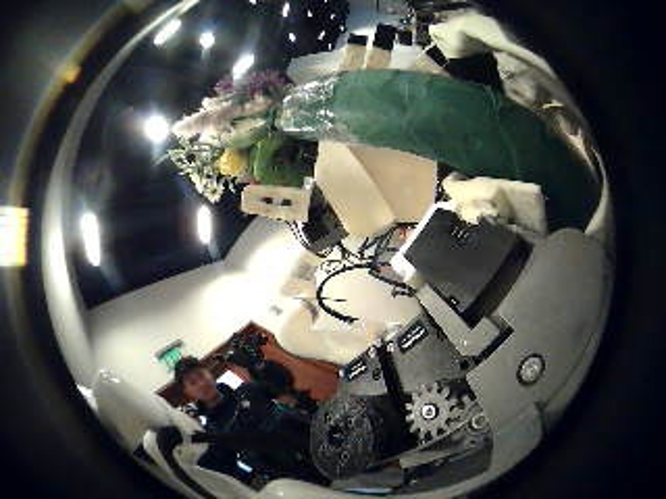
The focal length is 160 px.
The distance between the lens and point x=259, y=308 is 191.3 cm.
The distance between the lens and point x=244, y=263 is 249.0 cm.
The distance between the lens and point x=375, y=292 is 229.0 cm.
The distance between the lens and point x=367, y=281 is 238.4 cm.
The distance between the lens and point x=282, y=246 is 269.7 cm.
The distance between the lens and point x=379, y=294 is 227.3 cm.
